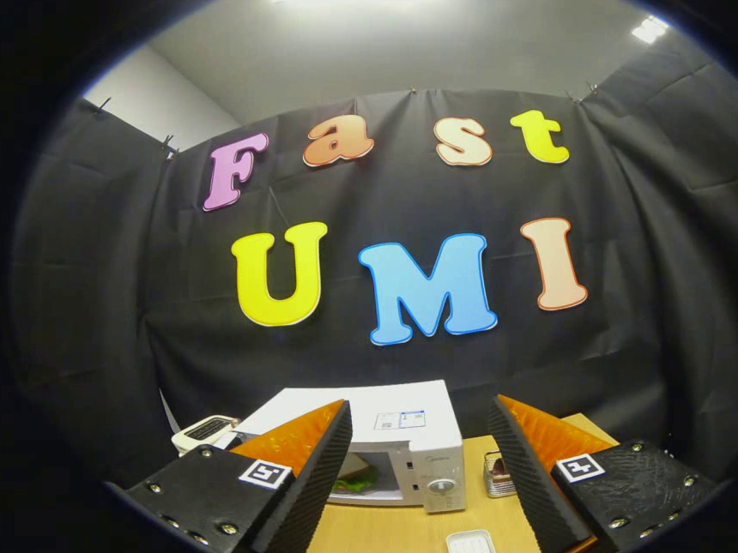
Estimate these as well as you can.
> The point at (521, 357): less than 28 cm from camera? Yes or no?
no
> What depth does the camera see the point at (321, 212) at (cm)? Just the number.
75.4
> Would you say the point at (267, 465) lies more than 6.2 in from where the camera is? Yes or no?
no
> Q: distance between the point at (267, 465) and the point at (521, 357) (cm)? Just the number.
75.2
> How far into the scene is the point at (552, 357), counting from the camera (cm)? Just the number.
61.7
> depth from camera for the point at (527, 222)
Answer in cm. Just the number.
68.8
